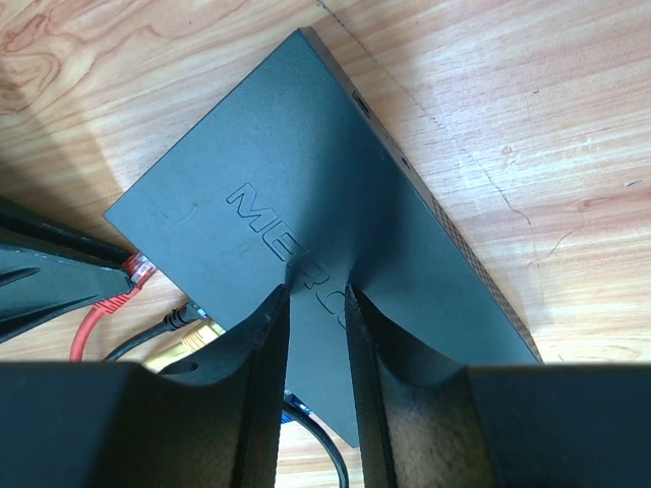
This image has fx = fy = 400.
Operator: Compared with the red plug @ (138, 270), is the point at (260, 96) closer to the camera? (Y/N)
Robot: Y
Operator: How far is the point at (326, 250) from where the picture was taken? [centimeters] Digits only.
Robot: 14.1
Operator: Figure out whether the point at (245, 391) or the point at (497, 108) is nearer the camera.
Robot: point at (245, 391)
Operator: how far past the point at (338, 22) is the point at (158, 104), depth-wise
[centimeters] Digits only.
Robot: 2.2
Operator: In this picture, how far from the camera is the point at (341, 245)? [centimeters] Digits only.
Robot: 13.9
